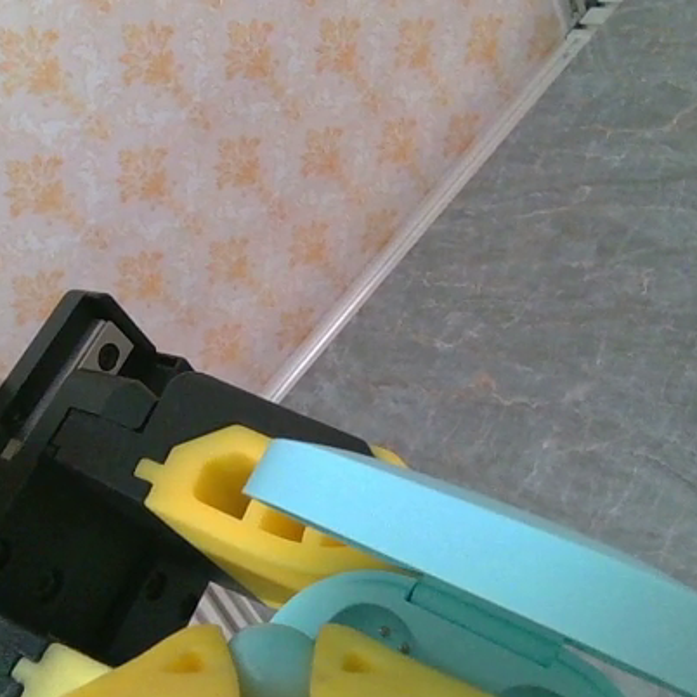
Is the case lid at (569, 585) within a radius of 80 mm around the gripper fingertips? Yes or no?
yes
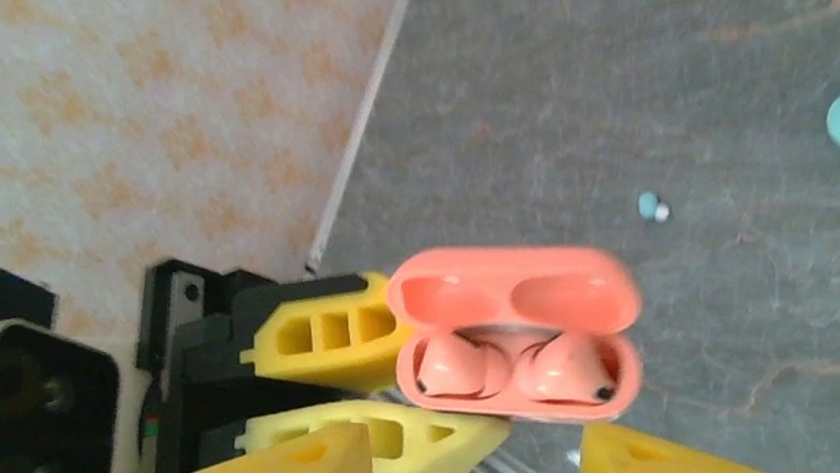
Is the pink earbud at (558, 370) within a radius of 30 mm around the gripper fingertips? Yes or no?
no
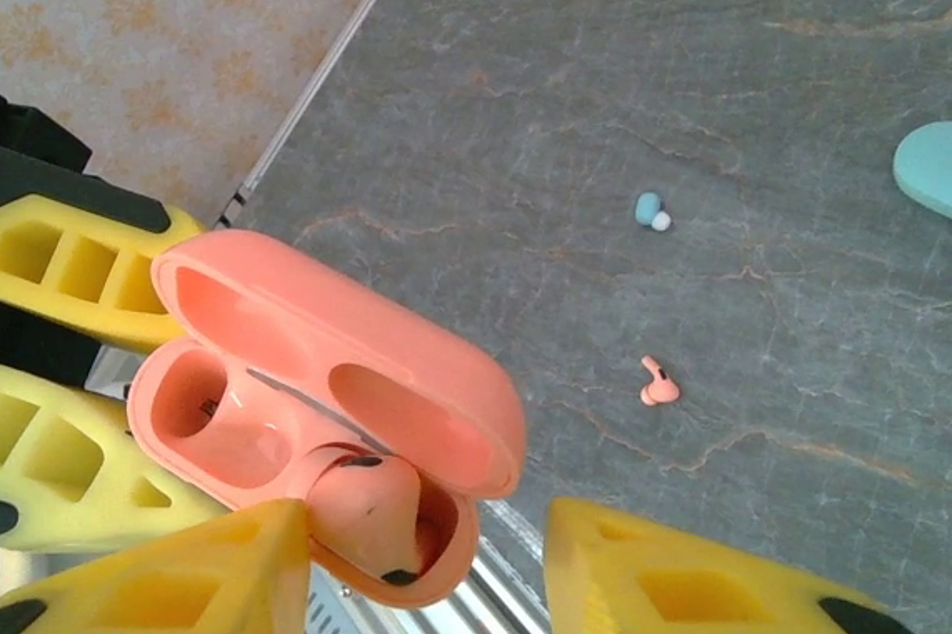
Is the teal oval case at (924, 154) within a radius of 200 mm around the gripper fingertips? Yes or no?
no
